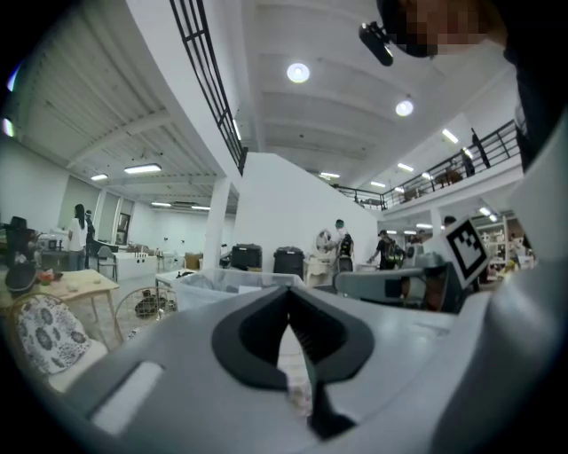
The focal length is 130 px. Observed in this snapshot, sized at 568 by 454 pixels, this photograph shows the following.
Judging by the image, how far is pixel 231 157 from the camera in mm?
2549

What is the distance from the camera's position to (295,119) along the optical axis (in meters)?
5.015

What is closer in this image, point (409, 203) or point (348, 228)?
point (348, 228)

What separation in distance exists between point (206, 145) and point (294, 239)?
8.818ft

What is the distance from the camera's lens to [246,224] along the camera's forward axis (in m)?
3.272

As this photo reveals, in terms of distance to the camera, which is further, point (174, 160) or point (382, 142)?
point (382, 142)

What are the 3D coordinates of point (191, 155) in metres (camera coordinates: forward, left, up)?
(2.149, 1.853, 1.277)

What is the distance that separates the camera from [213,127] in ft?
5.343

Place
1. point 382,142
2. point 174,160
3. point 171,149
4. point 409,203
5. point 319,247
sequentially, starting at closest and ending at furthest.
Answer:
1. point 171,149
2. point 174,160
3. point 319,247
4. point 409,203
5. point 382,142

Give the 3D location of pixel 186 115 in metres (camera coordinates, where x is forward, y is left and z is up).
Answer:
(1.035, 1.087, 1.156)

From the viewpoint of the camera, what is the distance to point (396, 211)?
479.0 cm

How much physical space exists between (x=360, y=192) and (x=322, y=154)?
9.649 ft

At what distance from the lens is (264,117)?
492.5 centimetres

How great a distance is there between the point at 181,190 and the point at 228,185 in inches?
105.92

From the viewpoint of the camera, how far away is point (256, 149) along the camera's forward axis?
543.3 cm

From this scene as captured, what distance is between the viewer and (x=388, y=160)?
5.571m

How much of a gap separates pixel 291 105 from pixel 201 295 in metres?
6.358
